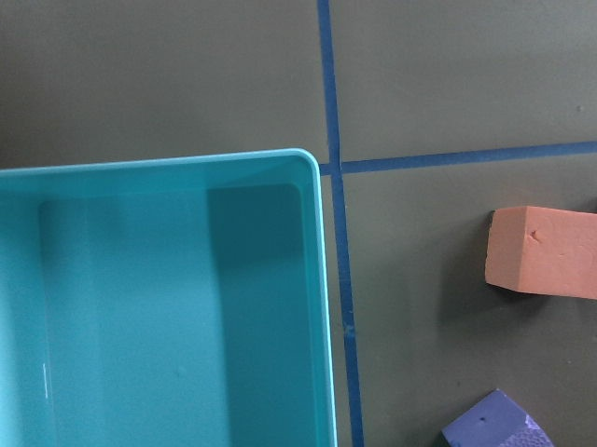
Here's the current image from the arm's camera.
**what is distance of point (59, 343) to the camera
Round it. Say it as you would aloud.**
thirty-six centimetres

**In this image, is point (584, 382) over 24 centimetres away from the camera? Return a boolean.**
true

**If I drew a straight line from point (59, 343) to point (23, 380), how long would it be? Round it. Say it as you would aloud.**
four centimetres

